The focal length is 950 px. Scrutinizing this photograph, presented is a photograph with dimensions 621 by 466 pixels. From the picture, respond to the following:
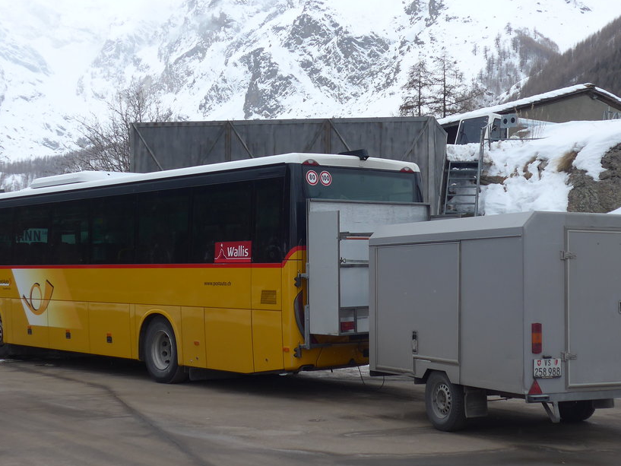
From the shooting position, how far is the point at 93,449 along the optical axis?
899 cm

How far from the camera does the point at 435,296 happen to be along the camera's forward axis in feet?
32.8

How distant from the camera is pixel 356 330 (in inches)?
463

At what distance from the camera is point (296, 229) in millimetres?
11990

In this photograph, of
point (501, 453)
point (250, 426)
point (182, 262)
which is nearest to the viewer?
point (501, 453)

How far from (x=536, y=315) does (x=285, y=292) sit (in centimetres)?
406

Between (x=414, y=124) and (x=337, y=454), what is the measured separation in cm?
1973

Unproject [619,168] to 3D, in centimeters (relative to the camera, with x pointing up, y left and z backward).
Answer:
(153, -732, -2225)

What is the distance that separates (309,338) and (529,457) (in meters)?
3.96

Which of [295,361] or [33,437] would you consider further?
[295,361]

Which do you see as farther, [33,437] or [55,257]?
[55,257]

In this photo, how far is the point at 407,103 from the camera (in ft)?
205

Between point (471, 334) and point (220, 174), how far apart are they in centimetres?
500

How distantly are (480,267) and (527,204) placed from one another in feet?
49.3

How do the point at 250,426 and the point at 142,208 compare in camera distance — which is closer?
the point at 250,426

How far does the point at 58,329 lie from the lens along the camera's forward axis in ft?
54.7

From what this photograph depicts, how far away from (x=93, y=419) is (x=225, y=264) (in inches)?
119

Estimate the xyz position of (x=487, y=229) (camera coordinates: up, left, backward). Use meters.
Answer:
(0.03, -1.74, -9.28)

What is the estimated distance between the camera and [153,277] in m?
14.3

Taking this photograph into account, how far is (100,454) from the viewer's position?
8.74 metres

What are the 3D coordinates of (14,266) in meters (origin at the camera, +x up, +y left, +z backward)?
(-0.62, 5.51, -17.89)

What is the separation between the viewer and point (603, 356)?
902cm

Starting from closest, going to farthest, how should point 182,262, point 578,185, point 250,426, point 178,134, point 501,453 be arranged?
point 501,453 < point 250,426 < point 182,262 < point 578,185 < point 178,134
